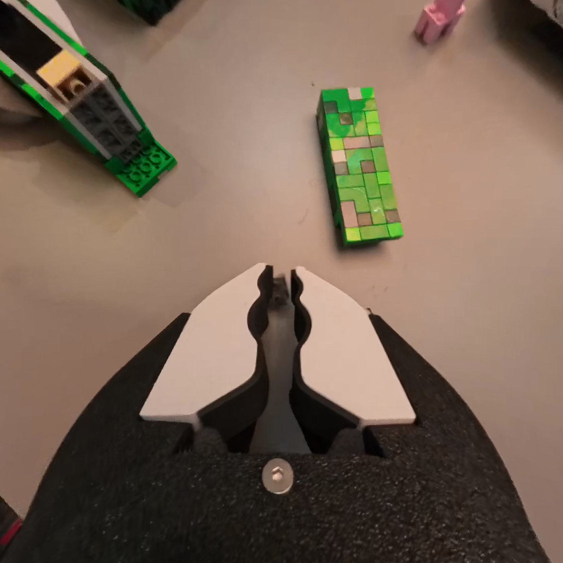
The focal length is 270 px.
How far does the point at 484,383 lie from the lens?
15.4 cm

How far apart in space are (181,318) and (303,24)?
0.740ft

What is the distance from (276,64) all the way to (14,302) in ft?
0.725

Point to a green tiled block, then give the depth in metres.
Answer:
(356,167), 0.159 metres

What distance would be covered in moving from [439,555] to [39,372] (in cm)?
18.9

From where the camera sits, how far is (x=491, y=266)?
0.167 metres

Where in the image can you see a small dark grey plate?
(279,289)

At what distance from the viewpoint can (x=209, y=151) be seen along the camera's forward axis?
0.576 ft

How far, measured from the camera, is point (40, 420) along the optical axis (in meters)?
0.141

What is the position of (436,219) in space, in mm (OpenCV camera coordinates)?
(98, -38, 172)

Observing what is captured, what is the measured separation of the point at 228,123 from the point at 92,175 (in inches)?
3.57

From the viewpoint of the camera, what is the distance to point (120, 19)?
19.2 centimetres

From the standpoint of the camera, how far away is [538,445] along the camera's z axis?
5.83 inches

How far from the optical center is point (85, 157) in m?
0.171

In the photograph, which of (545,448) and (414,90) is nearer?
(545,448)

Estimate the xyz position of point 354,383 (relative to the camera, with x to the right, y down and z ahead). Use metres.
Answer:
(0.019, 0.027, 0.070)

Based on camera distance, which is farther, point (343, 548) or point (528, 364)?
point (528, 364)

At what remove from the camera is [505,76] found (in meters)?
0.194

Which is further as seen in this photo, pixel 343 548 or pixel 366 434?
pixel 366 434
